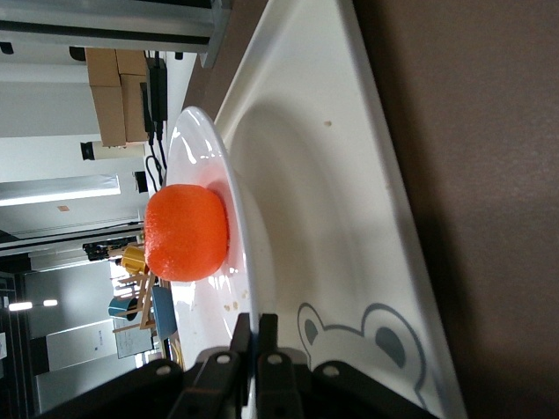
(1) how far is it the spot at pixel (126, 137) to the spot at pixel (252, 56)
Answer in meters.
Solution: It's about 0.900 meters.
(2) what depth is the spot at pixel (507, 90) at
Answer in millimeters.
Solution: Estimated at 85 millimeters.
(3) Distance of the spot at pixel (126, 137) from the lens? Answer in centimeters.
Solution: Roughly 99.1 centimeters from the viewpoint.
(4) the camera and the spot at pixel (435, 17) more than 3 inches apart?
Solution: yep
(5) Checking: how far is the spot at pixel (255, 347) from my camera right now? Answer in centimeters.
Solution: Maybe 13.2 centimeters.
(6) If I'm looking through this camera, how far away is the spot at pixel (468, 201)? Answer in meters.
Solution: About 0.098 meters from the camera.
